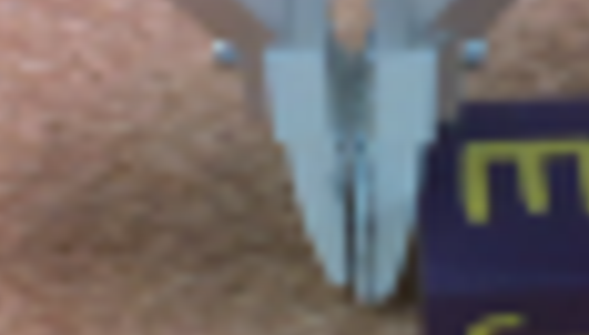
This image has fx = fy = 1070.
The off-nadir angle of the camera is 36°.
